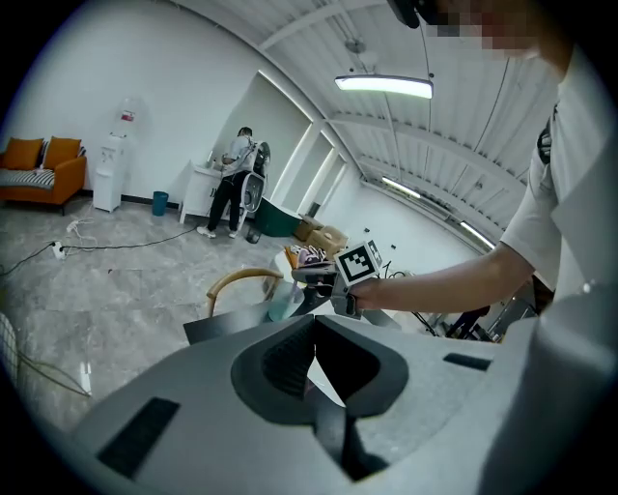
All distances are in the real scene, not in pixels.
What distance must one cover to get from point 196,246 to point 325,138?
3.493 meters

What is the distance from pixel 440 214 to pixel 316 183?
362.6 cm

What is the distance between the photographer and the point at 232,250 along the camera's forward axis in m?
1.766

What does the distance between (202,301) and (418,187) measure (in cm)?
440.2

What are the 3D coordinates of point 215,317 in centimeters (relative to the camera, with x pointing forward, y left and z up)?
(28.6, 22.3, -17.1)

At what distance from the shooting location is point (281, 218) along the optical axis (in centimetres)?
267.9

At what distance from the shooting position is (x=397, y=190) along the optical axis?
3944 millimetres

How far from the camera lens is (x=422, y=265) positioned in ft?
12.188

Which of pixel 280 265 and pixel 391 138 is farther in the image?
pixel 391 138

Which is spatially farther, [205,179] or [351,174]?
[351,174]

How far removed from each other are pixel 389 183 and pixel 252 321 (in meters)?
4.497

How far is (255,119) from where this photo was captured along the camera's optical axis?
1871 millimetres

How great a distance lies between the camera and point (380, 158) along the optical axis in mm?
3241

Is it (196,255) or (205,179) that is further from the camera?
(205,179)

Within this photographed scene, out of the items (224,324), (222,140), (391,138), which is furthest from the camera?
(391,138)

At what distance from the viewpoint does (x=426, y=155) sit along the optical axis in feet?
6.644

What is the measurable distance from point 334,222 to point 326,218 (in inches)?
13.08

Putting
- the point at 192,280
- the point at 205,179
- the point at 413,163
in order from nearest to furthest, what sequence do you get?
1. the point at 192,280
2. the point at 205,179
3. the point at 413,163

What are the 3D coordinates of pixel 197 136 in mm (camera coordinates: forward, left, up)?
(1435, 1573, 1502)

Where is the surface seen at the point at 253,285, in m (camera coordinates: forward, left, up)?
(1.466, 0.612, -0.436)

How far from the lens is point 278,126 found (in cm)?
221.1

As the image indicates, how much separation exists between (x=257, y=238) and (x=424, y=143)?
296.8 cm

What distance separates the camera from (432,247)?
11.695 feet
